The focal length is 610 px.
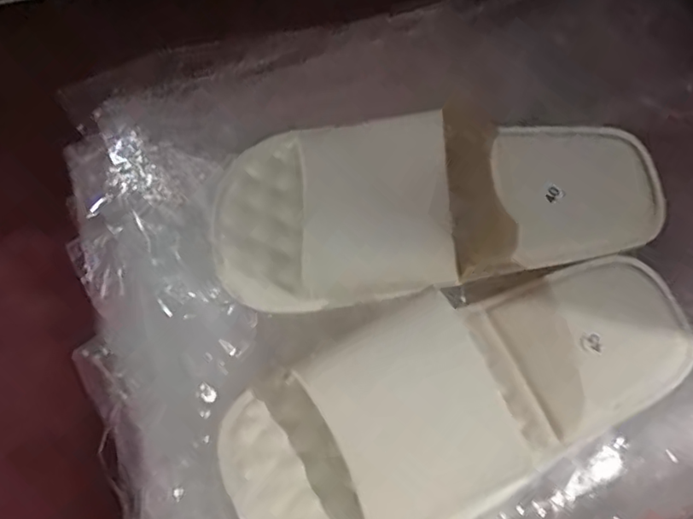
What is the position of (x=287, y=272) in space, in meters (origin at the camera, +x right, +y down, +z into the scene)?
(-0.035, 0.008, 0.361)

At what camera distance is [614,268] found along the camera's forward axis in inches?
14.36

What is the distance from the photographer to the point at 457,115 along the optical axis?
1.278 ft

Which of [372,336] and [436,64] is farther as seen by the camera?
[436,64]

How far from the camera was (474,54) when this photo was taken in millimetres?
390

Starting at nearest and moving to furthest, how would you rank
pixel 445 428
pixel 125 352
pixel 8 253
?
pixel 445 428 → pixel 125 352 → pixel 8 253

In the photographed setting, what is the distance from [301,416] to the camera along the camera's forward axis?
1.084ft

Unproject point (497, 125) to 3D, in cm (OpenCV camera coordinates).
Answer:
(9.7, -8.7, 39.4)

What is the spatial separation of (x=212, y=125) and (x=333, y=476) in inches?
8.36

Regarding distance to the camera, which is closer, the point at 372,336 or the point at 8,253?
the point at 372,336

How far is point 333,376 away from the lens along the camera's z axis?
32.4 cm

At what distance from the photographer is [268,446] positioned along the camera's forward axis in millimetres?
323

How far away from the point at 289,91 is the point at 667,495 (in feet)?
1.041

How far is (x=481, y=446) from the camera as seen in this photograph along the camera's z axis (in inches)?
12.44

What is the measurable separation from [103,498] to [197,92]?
0.259 meters

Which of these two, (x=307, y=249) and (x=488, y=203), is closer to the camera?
(x=307, y=249)

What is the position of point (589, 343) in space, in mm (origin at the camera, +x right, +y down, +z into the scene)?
(141, 49, 355)

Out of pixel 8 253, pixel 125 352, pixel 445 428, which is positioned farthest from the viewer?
pixel 8 253

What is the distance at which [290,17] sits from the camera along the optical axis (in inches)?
19.80

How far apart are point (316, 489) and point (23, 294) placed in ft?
0.757

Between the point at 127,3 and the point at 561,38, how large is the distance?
0.308m

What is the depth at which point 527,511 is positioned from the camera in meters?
0.328

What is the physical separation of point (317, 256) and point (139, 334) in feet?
0.372
